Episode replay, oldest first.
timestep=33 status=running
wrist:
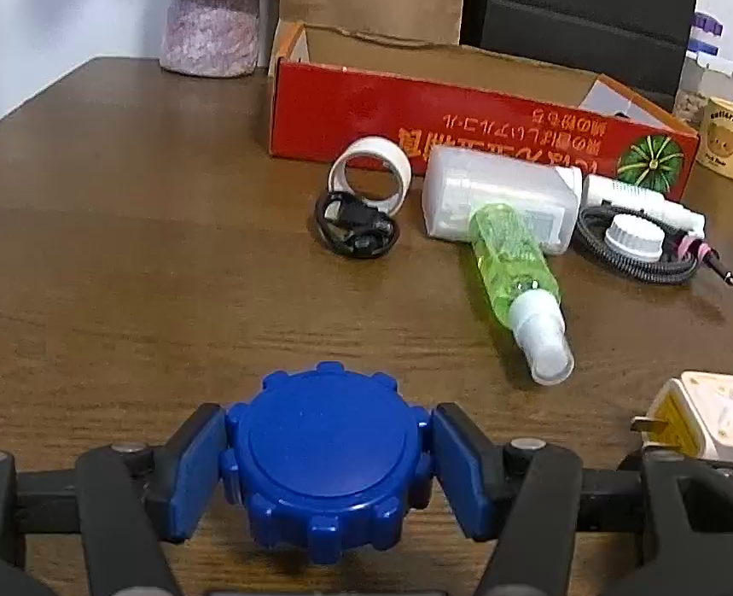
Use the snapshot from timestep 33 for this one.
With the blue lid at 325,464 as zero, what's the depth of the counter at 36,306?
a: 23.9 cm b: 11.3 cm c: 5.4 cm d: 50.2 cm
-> b
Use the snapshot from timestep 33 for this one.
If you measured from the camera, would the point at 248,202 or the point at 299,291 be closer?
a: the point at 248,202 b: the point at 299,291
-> b
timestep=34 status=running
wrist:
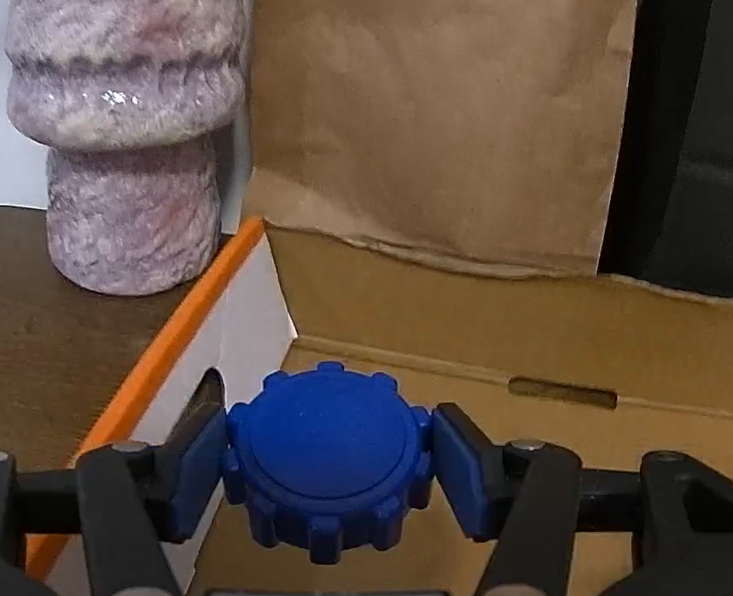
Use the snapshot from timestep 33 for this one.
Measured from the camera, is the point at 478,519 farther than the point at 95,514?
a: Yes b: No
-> a
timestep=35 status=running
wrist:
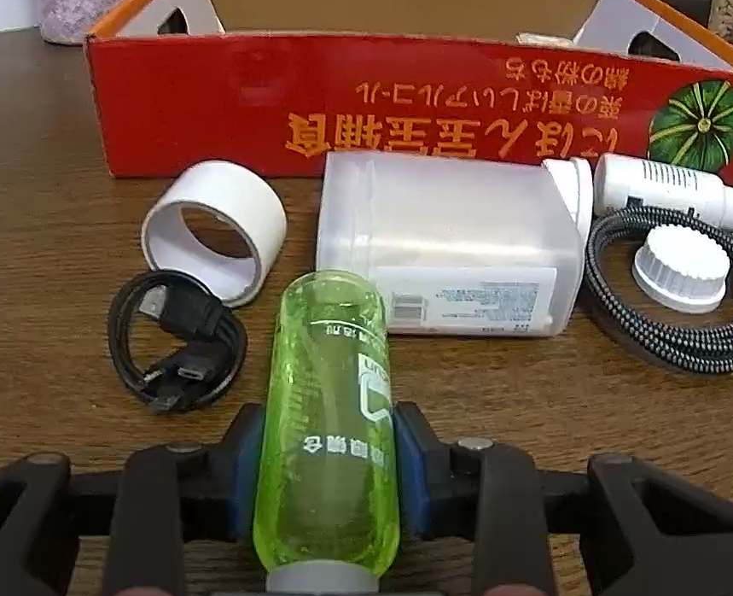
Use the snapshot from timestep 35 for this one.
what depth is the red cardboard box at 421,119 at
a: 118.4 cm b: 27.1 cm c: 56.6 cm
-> b
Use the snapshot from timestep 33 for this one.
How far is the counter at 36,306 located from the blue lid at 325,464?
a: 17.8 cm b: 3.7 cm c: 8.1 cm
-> a
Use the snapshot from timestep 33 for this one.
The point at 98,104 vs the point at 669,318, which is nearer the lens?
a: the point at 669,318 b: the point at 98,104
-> a
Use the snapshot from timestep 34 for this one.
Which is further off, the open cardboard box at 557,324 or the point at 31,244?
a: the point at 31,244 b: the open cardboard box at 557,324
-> a
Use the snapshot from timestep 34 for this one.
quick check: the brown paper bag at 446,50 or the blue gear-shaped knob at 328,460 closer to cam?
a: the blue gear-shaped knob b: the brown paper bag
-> a
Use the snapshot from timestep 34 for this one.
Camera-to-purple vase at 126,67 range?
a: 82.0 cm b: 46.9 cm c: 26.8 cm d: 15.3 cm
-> c
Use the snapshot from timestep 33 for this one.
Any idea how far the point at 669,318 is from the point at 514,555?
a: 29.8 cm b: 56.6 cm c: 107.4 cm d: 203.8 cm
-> a
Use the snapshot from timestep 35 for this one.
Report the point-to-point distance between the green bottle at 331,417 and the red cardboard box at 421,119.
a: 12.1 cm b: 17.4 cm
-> b
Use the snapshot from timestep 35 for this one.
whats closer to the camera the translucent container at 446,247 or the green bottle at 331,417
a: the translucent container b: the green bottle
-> b
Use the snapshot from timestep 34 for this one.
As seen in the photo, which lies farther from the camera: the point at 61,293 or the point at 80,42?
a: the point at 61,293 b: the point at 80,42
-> a
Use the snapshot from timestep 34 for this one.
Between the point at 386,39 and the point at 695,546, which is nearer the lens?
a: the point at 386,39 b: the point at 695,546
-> b
